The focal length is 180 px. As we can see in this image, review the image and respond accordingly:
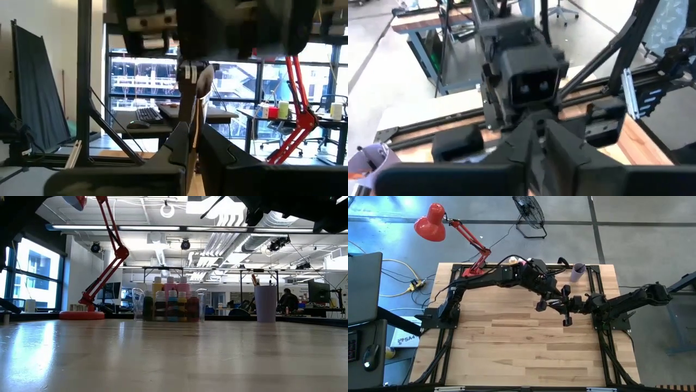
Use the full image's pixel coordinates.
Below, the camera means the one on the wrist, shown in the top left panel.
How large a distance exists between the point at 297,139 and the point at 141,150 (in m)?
0.637

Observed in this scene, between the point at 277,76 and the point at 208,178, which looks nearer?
the point at 208,178

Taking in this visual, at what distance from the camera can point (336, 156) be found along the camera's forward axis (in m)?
2.710

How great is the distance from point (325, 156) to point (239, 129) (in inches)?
56.44

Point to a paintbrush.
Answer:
(205,82)

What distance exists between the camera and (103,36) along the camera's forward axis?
11.288ft

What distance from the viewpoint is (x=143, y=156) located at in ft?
2.486

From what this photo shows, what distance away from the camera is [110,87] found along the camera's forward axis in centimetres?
371.9

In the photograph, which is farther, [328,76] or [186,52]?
[328,76]

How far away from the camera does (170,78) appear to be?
11.826 ft

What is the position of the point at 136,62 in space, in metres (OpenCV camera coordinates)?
(-0.853, -0.721, 3.643)

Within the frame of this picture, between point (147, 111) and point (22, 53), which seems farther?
point (22, 53)

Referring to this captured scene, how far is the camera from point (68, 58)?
11.060 ft

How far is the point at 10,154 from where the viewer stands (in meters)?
0.634

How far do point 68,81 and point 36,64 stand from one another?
2.941 ft

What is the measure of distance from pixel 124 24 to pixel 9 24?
3110 mm

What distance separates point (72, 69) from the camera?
11.140 ft

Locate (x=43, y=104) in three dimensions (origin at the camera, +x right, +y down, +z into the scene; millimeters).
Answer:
(-2000, 104, 2598)
